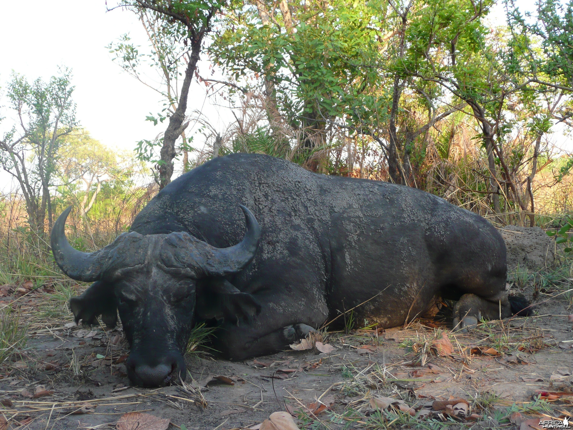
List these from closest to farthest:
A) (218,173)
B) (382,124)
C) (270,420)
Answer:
(270,420) < (218,173) < (382,124)

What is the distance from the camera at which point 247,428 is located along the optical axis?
2.11 meters

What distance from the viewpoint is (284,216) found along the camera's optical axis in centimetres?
406

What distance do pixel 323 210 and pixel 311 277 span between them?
0.73 meters

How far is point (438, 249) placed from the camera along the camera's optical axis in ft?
14.4

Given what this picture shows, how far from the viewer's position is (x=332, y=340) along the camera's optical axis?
3.83 meters

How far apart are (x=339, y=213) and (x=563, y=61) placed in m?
2.81

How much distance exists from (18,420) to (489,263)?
4.01m

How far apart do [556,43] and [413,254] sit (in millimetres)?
2644

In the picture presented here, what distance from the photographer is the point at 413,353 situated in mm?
3232

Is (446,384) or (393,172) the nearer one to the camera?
(446,384)

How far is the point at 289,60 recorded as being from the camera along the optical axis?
7977mm

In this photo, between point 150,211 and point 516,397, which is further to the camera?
point 150,211

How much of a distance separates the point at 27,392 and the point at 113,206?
5584mm

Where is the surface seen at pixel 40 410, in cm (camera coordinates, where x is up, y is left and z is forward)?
(-102, 128, 232)

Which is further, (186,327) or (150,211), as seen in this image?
(150,211)

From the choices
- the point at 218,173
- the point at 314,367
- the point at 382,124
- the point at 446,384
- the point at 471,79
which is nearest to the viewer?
the point at 446,384

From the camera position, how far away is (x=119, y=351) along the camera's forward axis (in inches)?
135

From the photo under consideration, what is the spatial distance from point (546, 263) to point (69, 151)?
1904 centimetres

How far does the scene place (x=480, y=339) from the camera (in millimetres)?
3650

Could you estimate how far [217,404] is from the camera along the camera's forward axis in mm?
2434

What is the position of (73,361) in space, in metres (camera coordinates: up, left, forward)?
(-0.98, 1.43, 2.98)

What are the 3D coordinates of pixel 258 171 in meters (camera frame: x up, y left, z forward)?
(0.42, 0.26, 4.22)
